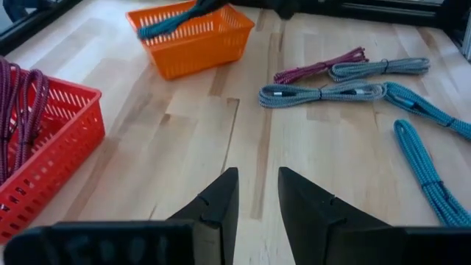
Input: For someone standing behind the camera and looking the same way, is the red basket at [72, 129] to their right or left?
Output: left
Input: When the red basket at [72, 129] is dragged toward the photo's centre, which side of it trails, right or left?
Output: left
